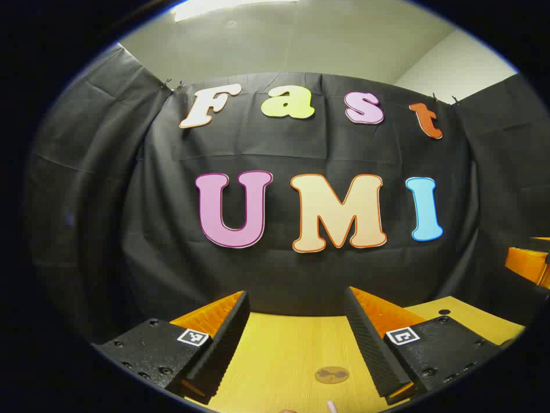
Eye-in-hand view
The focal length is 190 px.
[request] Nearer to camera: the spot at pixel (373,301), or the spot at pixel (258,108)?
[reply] Of the spot at pixel (373,301) and the spot at pixel (258,108), the camera is closer to the spot at pixel (373,301).
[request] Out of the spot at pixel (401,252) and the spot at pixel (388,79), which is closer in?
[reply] Between the spot at pixel (388,79) and the spot at pixel (401,252), the nearer to the camera turns out to be the spot at pixel (401,252).
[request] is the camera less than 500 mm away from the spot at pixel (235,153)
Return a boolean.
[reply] False
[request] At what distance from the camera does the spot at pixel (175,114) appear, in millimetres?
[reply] The distance between the lens and the spot at pixel (175,114) is 836 mm.
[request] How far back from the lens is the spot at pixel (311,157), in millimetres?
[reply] The distance between the lens and the spot at pixel (311,157) is 683 mm.
